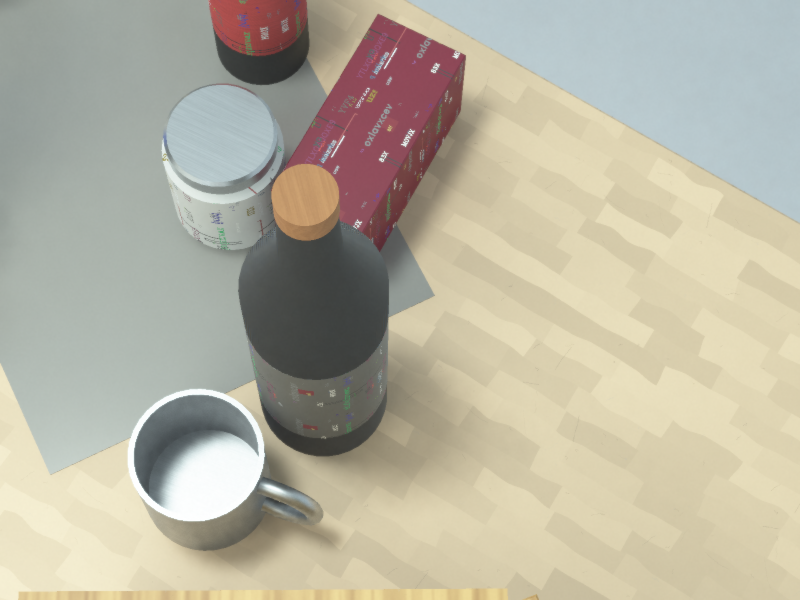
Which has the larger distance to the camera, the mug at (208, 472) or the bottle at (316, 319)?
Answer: the mug
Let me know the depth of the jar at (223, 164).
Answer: roughly 40.2 inches
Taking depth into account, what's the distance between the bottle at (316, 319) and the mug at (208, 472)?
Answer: roughly 8.7 inches
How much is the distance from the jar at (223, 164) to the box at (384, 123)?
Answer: roughly 4.0 inches
